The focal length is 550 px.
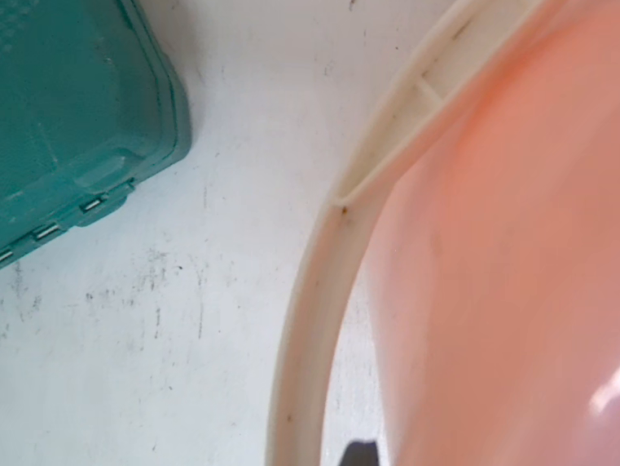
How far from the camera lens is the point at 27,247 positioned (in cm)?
27.8

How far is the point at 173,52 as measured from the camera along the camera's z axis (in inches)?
11.45

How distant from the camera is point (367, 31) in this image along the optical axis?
0.881 ft

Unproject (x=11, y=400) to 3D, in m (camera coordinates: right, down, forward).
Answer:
(-0.143, 0.075, 0.318)

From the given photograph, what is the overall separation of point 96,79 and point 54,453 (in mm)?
180

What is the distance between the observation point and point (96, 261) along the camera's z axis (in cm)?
30.5

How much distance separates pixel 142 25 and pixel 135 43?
0.02 m

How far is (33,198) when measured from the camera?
250 millimetres

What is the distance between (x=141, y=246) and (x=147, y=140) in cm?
7.0

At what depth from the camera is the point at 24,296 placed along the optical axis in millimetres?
314

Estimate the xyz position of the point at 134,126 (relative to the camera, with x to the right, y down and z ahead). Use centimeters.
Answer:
(-7.0, -4.3, 24.0)

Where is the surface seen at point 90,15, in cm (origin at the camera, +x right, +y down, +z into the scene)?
(-8.8, -8.6, 23.8)

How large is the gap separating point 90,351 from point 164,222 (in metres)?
0.07

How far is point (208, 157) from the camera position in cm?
29.0

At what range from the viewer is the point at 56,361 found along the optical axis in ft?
1.02

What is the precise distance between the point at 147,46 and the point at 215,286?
0.369 feet

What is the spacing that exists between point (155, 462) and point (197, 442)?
2.3 cm

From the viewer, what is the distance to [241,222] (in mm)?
288
